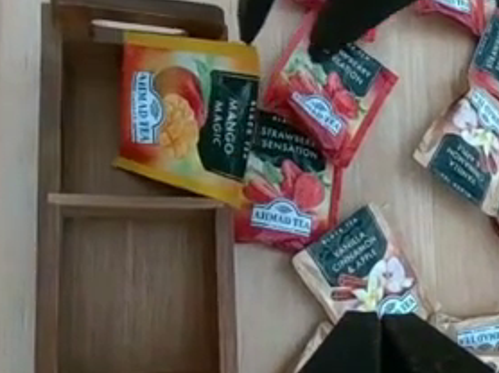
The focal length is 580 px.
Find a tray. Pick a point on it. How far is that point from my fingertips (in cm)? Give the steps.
Where the fingertips would meet: pixel (376, 324), depth ≈ 10.9 cm
Tray: pixel (135, 345), depth ≈ 27.2 cm
Ahead = object depth - fingertip depth = 27.2 - 10.9 = 16.3 cm
Right of the fingertips ≈ -9.7 cm
Down from the fingertips ≈ 3.8 cm
Total distance = √(ahead² + right² + down²) = √(16.3² + (-9.7)² + 3.8²) = 19.3 cm
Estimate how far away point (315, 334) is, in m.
0.307
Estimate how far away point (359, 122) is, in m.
0.332
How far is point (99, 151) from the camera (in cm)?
27.9
